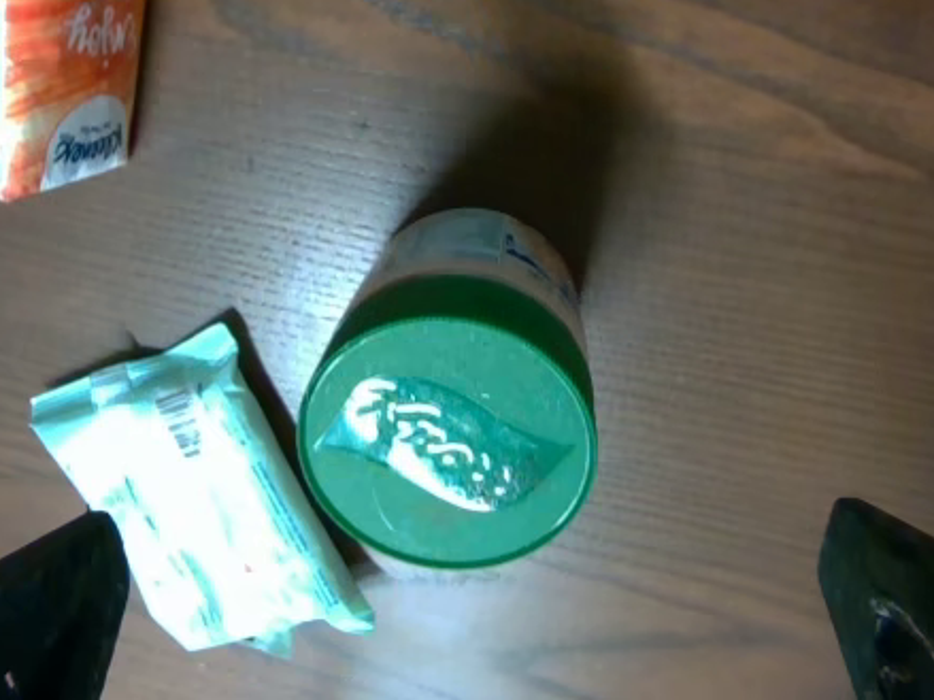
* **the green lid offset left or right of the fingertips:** 0.2cm left.
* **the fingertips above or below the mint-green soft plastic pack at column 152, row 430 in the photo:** Below.
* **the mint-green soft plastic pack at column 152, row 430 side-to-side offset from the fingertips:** 10.6cm left.
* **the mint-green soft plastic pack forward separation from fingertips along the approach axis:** 12.6cm.
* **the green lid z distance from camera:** 14.9cm.
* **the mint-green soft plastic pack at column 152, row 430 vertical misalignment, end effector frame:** 6.4cm down.
